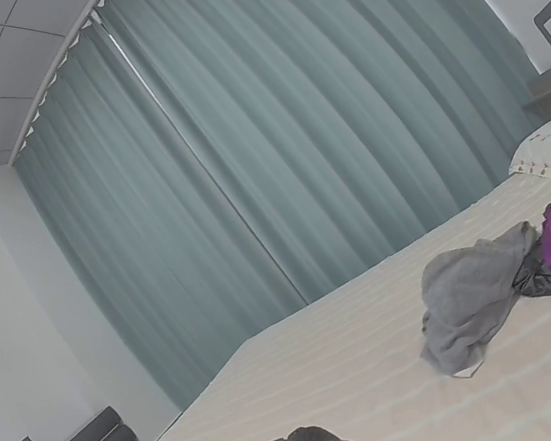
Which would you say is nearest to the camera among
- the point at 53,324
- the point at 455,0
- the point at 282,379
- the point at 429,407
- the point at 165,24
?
the point at 429,407

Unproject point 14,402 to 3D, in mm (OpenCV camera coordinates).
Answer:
(-2017, 1279, 1808)

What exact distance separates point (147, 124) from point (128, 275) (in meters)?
1.104

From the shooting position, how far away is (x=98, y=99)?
6.974 ft

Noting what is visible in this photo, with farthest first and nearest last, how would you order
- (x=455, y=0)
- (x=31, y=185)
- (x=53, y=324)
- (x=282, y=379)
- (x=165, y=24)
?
1. (x=31, y=185)
2. (x=53, y=324)
3. (x=165, y=24)
4. (x=455, y=0)
5. (x=282, y=379)

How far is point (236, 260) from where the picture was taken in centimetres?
195.1

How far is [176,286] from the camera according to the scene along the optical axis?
216.4 cm

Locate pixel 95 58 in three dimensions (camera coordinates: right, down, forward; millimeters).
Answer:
(-1264, -1189, 2074)

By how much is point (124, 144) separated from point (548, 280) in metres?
2.307

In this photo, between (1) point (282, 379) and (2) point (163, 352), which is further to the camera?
(2) point (163, 352)

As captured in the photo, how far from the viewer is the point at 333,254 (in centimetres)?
173.3

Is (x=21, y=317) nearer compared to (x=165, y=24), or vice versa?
(x=165, y=24)

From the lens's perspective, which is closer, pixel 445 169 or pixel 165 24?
pixel 445 169

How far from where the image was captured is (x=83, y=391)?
2.169m

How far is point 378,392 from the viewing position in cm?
48.6

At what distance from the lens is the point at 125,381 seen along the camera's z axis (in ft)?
7.549

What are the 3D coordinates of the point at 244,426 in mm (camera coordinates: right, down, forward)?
(-79, 492, 684)

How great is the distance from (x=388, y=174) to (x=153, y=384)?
2447mm

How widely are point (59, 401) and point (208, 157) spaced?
223.0 cm

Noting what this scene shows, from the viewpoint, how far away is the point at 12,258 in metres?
2.200

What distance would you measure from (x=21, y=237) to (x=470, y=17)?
11.153 ft

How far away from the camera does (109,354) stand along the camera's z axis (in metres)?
2.351

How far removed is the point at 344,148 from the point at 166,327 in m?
1.767
